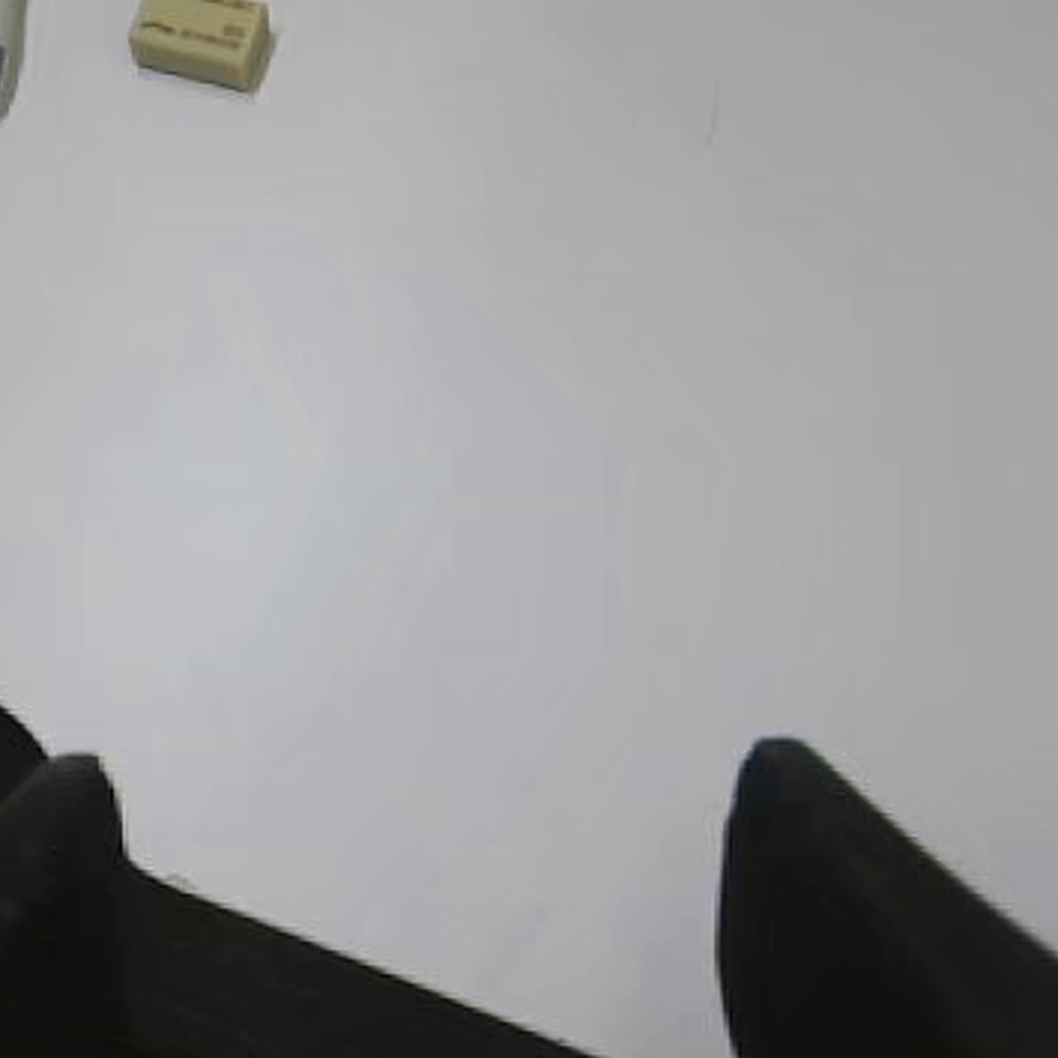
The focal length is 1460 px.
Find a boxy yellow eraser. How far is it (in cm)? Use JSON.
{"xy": [204, 37], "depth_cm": 38.0}
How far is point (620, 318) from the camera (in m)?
0.365
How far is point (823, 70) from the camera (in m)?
0.390
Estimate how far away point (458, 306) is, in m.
0.366
